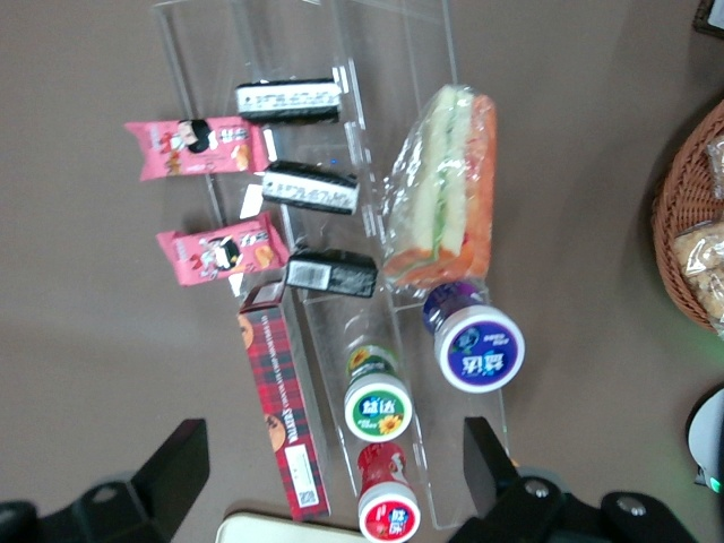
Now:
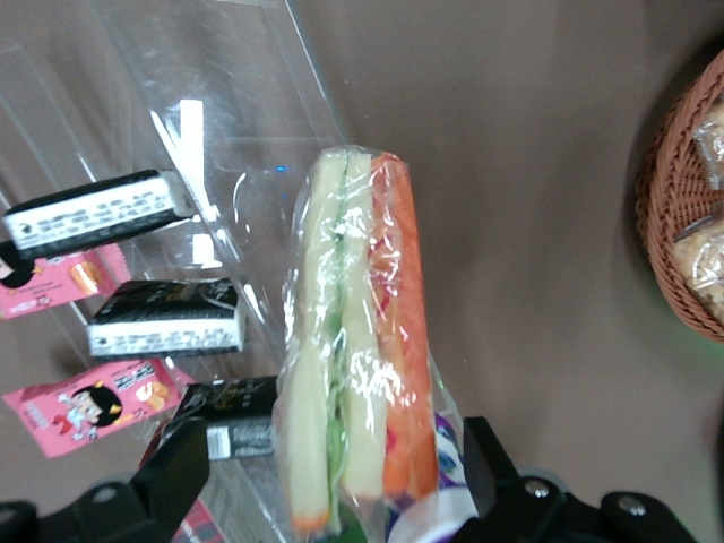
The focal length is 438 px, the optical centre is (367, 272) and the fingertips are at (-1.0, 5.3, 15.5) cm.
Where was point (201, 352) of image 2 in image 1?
[327, 208]
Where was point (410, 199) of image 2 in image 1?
[494, 122]
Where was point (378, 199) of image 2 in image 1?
[476, 117]
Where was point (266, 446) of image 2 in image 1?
[352, 287]
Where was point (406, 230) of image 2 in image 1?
[491, 137]
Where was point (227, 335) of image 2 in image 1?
[348, 200]
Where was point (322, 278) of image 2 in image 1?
[439, 151]
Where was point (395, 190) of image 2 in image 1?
[487, 114]
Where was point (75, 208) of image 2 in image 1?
[279, 92]
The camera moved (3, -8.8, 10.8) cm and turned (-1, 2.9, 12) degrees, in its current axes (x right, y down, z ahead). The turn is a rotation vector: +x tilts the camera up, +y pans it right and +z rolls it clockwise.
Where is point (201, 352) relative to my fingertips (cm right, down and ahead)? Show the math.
Same point in image 1: (327, 208)
Lens distortion: small
Without the rotation = (327, 208) rotated by (1, -2.9, -12) degrees = (291, 212)
Shift in y = 212 − 352 = -140 px
Pixels from centre = 212 − 272 = -60 px
Depth = (focal length × move down − pixels from centre × move ahead) / shift = (438 × (-8.8) − (-60) × 10.8) / (-140) = (-3854.4 − (-648)) / (-140) = -3206.4 / (-140) = 22.9 cm
Right of the camera = (x − centre x) × depth / focal length = (201 − 367) × 22.9 / 438 = -8.7 cm
Down from the camera = (y − centre y) × depth / focal length = (352 − 272) × 22.9 / 438 = 4.2 cm
From the fingertips = (right, down, depth) − fingertips = (-8.7, 4.2, 22.9) − (-1.0, 5.3, 15.5) = (-7.7, -1.1, 7.4) cm
Between the fingers? no
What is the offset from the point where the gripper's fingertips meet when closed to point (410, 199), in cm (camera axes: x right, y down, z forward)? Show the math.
Same point in image 1: (494, 122)
Lens distortion: small
Without the rotation = (494, 122) rotated by (1, -2.9, -12) degrees = (437, 94)
Shift in y = 94 − 199 = -105 px
Pixels from centre = 94 − 272 = -178 px
Depth = (focal length × move down − pixels from centre × move ahead) / shift = (438 × (-8.8) − (-178) × 10.8) / (-105) = (-3854.4 − (-1922.4)) / (-105) = -1932 / (-105) = 18.4 cm
Right of the camera = (x − centre x) × depth / focal length = (410 − 367) × 18.4 / 438 = 1.8 cm
Down from the camera = (y − centre y) × depth / focal length = (199 − 272) × 18.4 / 438 = -3.1 cm
From the fingertips = (right, down, depth) − fingertips = (1.8, -3.1, 18.4) − (-1.0, 5.3, 15.5) = (2.8, -8.4, 2.9) cm
Between the fingers? no
